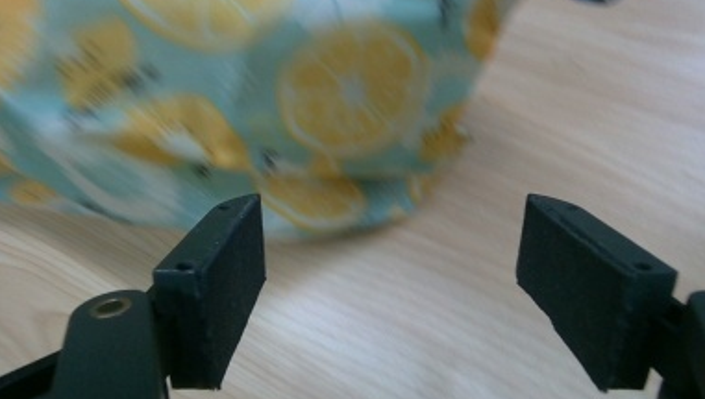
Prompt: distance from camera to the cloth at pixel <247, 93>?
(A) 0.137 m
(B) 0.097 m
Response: (A) 0.137 m

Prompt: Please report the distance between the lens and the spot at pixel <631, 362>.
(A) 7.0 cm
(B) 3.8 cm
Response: (A) 7.0 cm

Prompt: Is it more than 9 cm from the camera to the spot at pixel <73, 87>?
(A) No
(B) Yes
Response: (B) Yes

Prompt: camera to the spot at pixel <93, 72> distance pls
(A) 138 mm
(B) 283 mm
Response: (A) 138 mm

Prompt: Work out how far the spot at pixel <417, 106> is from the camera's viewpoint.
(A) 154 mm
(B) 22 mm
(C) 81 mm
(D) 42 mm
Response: (A) 154 mm

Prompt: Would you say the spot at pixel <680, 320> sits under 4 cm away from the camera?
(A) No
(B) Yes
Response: (A) No

